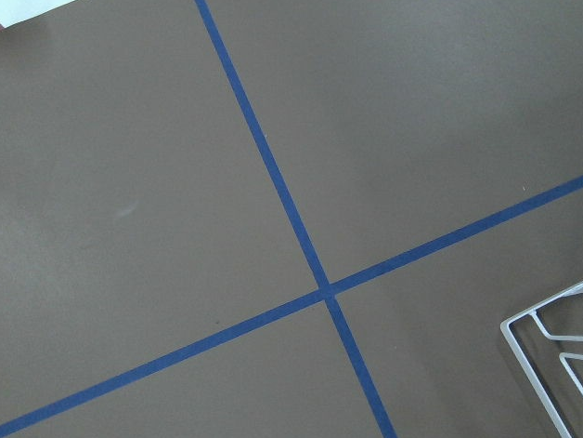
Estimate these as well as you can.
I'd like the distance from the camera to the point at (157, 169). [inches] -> Close to 16.4 inches.
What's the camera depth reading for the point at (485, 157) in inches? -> That's 15.6 inches.
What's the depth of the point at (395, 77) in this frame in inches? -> Somewhere near 16.7 inches.
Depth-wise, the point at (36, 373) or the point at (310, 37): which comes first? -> The point at (36, 373) is closer to the camera.
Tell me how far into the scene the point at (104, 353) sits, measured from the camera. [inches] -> 14.7 inches from the camera.
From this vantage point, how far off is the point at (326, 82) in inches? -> It's 16.9 inches away.
